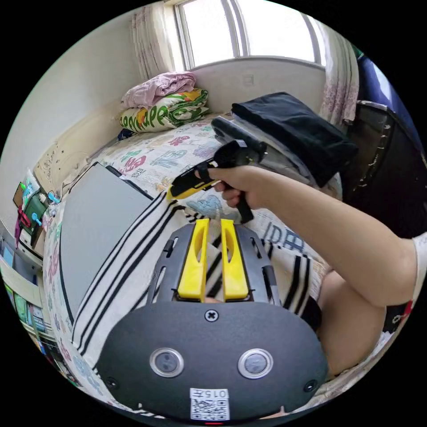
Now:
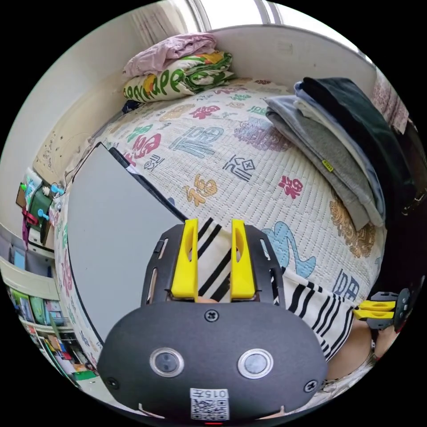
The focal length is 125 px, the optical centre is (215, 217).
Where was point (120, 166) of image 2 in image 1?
[114, 176]
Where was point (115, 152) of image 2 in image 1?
[111, 168]
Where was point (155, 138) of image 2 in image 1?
[141, 158]
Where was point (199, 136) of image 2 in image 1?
[170, 156]
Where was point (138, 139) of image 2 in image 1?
[129, 159]
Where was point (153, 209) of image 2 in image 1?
[133, 195]
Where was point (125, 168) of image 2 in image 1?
[118, 177]
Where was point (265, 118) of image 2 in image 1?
[217, 141]
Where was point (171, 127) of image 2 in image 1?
[154, 151]
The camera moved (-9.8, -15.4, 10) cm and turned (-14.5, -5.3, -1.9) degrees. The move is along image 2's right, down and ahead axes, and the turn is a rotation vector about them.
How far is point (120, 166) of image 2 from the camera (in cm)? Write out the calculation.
Match in image 1: (114, 176)
Lens distortion: too large to triangulate
Depth by eye ~ 35.8 cm
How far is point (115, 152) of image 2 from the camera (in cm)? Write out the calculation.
Match in image 1: (111, 168)
Lens distortion: too large to triangulate
Depth by eye ~ 45.4 cm
